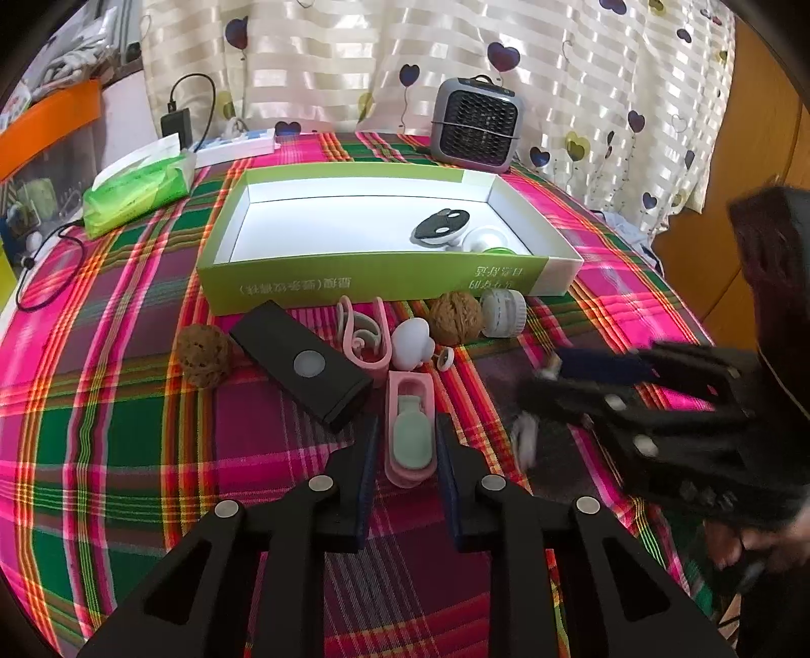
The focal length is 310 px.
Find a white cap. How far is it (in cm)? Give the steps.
Pixel: (503, 313)
Endpoints: (503, 288), (503, 338)
Span in pixels = 338 - 288 = 50 px
Physical span ≈ 2.7 cm
Depth = focal length · physical span / span in pixels = 310 · 2.7 / 50 = 16.7 cm
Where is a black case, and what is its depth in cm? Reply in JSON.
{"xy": [298, 362], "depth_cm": 12.0}
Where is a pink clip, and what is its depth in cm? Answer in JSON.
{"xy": [409, 430], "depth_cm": 10.9}
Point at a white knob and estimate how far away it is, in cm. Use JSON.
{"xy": [483, 239], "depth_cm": 19.4}
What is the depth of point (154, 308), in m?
0.151
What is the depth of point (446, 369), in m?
0.150
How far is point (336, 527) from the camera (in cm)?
6.6
